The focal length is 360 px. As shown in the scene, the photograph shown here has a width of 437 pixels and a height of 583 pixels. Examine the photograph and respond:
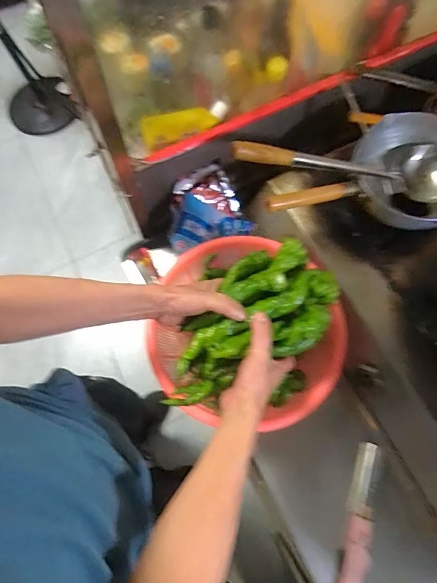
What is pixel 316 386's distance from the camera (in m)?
0.579

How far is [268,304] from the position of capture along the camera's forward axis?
1.638 ft

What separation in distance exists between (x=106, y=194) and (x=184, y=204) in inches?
40.78

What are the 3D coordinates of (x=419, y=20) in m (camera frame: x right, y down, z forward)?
(0.409, -0.559, 0.738)

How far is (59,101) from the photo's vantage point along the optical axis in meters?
1.833

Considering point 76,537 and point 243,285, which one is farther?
point 243,285

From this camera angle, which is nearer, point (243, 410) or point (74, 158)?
point (243, 410)

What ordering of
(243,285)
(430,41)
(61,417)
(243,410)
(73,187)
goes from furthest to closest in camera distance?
(73,187) > (430,41) > (243,285) > (243,410) > (61,417)

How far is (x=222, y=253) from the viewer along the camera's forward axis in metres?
0.659

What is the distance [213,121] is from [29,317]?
16.97 inches

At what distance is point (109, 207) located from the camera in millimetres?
1607

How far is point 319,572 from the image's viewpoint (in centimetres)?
59.1

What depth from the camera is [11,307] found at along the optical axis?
39.7 centimetres

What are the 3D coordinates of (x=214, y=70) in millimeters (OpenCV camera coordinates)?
(-12, -426, 668)

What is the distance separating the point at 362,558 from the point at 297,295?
434 mm

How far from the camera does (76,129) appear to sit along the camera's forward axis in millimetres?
1803

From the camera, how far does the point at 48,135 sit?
182.2 centimetres

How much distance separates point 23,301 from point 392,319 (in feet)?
1.891

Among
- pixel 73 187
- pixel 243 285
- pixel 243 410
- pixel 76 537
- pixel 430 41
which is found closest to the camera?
pixel 76 537

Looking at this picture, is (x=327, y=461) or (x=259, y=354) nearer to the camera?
(x=259, y=354)

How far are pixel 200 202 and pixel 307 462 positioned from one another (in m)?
0.522

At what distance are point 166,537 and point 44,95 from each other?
2169mm

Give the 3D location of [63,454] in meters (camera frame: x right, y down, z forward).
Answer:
(-0.153, 0.158, 0.343)
